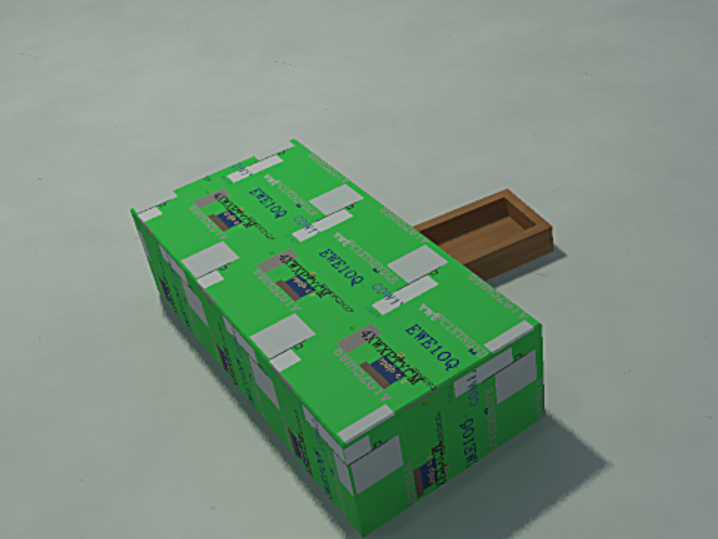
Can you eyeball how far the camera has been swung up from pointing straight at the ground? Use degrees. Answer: 52
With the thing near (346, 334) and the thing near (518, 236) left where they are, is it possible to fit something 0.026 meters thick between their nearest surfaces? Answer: Nope
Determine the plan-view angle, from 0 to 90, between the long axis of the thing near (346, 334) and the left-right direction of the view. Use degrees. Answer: 57
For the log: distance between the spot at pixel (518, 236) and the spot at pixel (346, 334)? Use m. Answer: 0.149
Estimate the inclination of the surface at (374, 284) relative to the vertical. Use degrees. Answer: 90
